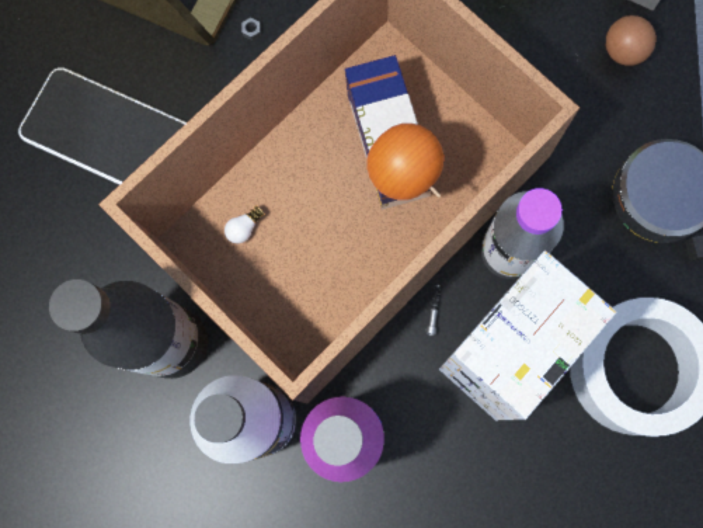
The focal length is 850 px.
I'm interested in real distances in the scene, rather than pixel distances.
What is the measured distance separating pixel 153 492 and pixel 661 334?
442 mm

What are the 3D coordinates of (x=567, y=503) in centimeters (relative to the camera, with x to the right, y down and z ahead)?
(17.7, 19.6, 69.1)

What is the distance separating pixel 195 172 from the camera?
27.41 inches

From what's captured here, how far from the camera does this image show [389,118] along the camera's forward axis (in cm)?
69.0

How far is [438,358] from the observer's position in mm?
717

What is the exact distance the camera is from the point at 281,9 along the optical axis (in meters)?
0.782

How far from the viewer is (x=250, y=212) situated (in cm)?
72.7

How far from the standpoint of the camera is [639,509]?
0.688 metres

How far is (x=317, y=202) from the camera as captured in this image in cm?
74.3

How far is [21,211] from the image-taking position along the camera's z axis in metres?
0.755

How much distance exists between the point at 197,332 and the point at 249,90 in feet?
0.637

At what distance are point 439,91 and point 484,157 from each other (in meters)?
0.073

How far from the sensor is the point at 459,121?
2.468 feet

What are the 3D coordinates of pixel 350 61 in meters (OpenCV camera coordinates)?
(-0.001, -0.182, 0.767)

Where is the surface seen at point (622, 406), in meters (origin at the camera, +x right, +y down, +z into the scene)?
(0.211, 0.111, 0.657)
